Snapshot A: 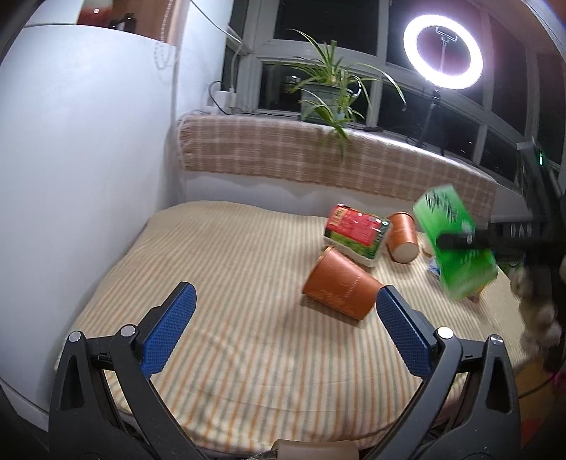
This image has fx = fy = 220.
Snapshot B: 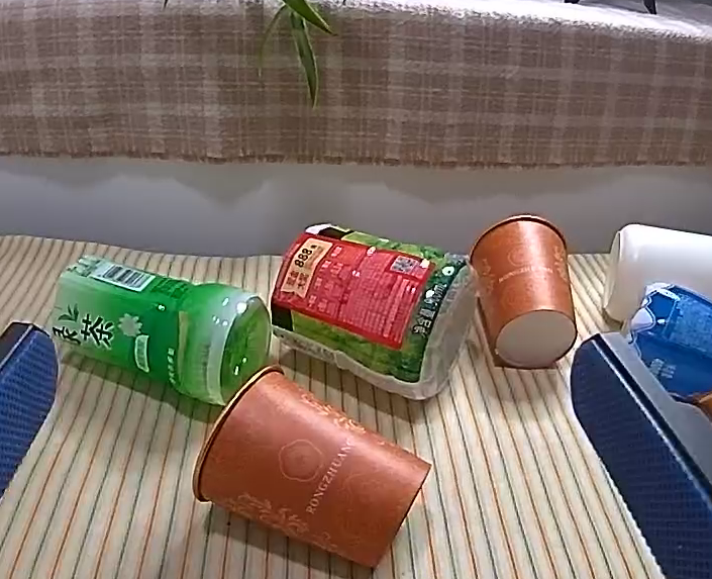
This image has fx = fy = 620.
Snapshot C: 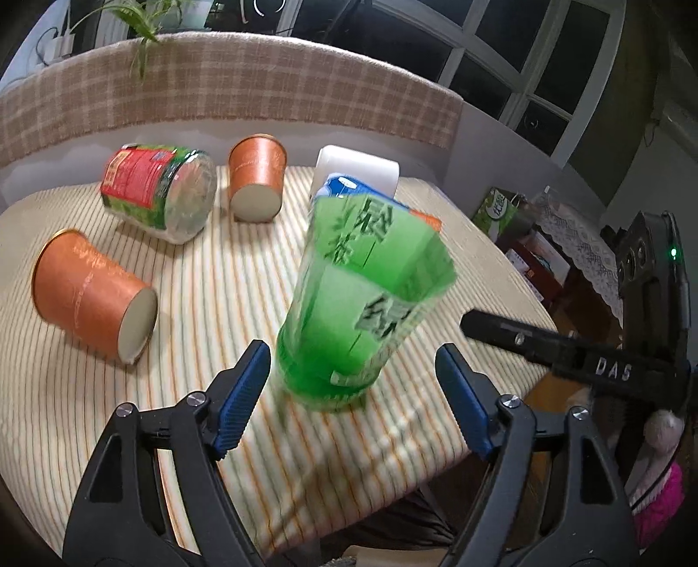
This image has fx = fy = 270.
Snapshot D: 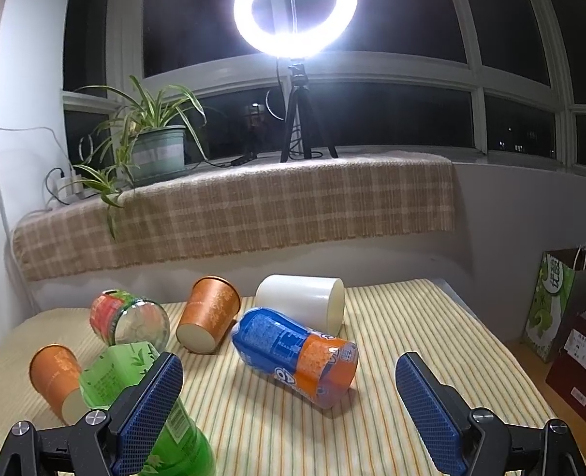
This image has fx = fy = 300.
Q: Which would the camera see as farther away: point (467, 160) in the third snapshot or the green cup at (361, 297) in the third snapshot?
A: Point (467, 160) in the third snapshot.
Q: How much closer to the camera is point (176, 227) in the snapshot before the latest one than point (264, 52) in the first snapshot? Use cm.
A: 72 cm.
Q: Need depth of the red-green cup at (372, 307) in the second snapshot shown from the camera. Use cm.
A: 32 cm.
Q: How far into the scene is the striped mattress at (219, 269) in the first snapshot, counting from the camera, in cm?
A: 30 cm.
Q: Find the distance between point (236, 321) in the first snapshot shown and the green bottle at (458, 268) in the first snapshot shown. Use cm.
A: 24 cm.
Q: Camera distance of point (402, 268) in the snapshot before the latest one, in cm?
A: 8 cm.
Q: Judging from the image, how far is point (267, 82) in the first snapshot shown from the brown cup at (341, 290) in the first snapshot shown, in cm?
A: 118 cm.
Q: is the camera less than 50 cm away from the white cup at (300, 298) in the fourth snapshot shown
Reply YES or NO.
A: YES.
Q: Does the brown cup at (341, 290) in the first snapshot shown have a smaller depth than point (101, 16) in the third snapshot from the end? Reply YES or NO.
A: YES.
